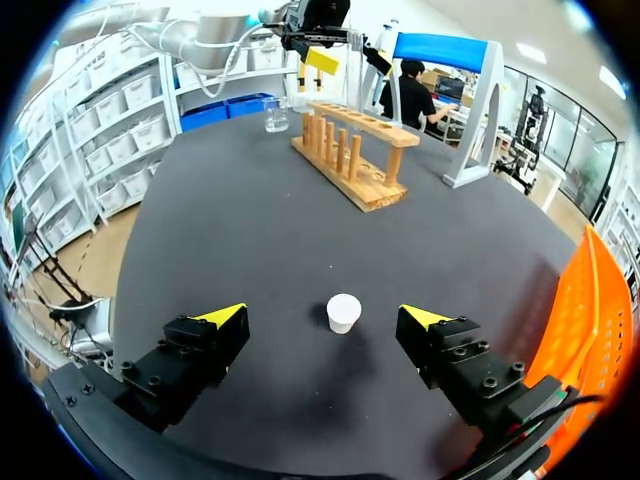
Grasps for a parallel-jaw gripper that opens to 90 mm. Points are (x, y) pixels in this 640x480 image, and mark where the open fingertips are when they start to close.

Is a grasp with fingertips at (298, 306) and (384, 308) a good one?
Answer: Yes

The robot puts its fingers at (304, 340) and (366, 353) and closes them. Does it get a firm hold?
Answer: No

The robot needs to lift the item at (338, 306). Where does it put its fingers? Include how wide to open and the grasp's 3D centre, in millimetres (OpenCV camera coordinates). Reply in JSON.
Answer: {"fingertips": [[312, 314], [371, 325]], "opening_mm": 42, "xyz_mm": [12, 61, 139]}

